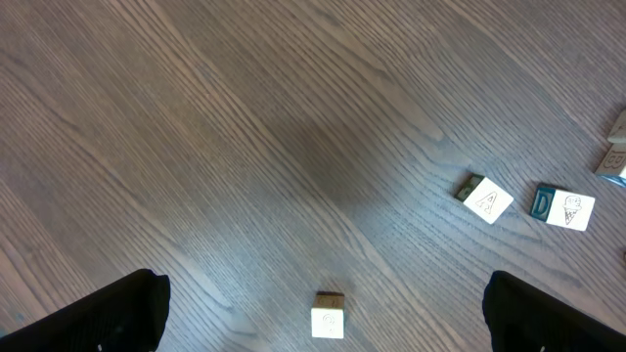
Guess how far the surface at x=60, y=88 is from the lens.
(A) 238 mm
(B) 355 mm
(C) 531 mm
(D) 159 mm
B

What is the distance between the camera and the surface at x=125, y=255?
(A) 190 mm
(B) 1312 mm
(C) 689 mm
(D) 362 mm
D

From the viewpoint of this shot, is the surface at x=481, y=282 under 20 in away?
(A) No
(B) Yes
B

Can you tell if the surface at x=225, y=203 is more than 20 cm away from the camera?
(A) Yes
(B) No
A

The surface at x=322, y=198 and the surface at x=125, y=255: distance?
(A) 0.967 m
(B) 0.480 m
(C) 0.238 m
C

